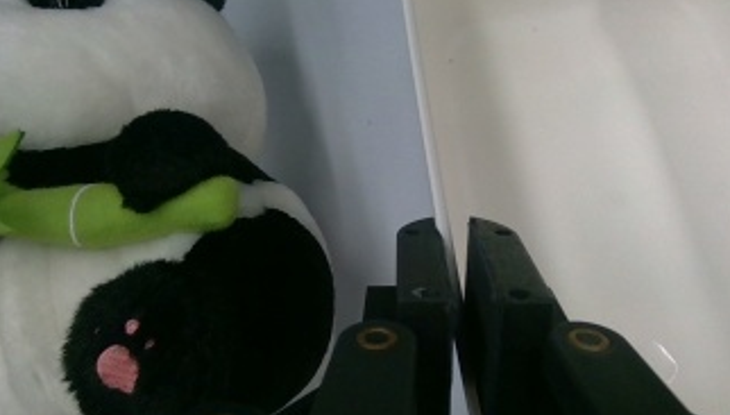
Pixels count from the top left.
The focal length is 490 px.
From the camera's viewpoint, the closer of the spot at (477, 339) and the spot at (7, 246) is the spot at (477, 339).
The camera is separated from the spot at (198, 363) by 11.8 centimeters.
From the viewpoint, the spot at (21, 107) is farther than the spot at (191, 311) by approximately 5.0 centimeters.
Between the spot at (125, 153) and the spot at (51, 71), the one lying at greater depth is the spot at (51, 71).
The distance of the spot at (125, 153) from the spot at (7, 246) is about 4.9 centimeters.
